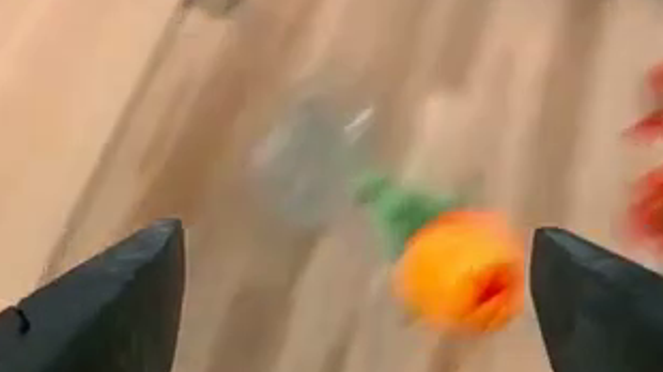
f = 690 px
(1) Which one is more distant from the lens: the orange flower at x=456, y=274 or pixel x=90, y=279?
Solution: The orange flower at x=456, y=274.
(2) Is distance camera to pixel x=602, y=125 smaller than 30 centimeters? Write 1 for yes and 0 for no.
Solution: 0
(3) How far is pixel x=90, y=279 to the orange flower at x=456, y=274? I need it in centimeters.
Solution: About 13.4 centimeters.
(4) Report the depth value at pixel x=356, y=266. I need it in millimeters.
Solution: About 499 millimeters.
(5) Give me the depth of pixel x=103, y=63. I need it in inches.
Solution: About 14.0 inches.
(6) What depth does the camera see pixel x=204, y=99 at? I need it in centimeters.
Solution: About 51.9 centimeters.
